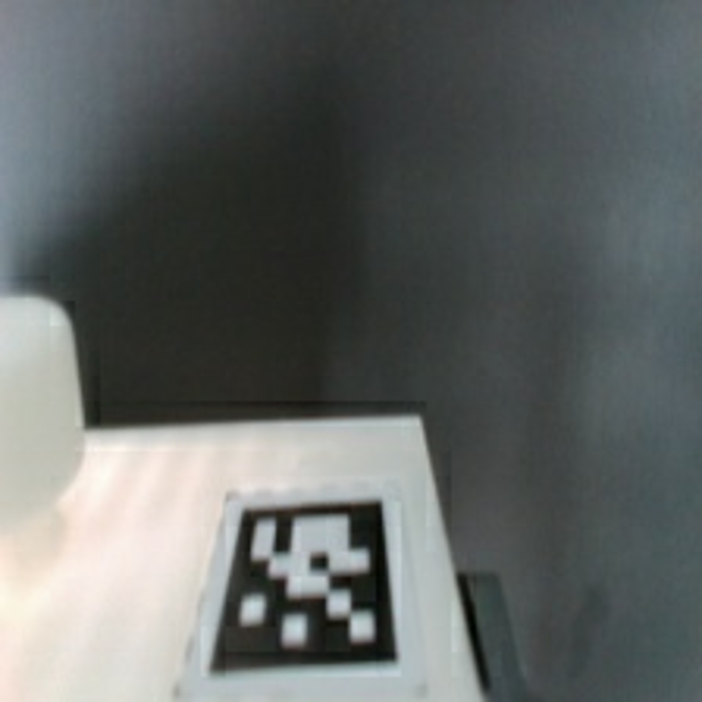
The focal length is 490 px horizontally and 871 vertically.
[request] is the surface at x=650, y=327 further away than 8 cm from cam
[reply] yes
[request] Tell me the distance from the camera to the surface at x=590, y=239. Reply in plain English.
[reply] The image puts the surface at x=590, y=239 at a depth of 10.5 cm.
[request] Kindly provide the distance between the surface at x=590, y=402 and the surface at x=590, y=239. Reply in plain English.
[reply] distance from the surface at x=590, y=402 to the surface at x=590, y=239 is roughly 2.1 cm
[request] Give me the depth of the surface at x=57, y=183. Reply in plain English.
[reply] The surface at x=57, y=183 lies at roughly 10.2 cm from the camera.
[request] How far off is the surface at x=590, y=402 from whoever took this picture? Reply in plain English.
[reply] From the lens, the surface at x=590, y=402 is about 11.1 cm away.
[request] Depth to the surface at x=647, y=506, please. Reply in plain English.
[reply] The surface at x=647, y=506 has a depth from the camera of 11.6 cm.
